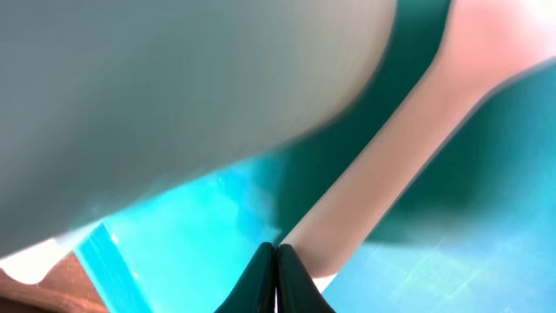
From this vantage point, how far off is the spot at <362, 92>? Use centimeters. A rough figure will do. 9 centimeters.
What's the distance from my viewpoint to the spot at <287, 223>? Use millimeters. 113 millimeters.
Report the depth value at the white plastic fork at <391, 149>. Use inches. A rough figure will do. 3 inches.
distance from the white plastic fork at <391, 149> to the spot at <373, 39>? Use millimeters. 33 millimeters.
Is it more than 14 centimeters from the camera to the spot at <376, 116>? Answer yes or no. No.
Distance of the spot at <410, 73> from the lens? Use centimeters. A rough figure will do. 8 centimeters.
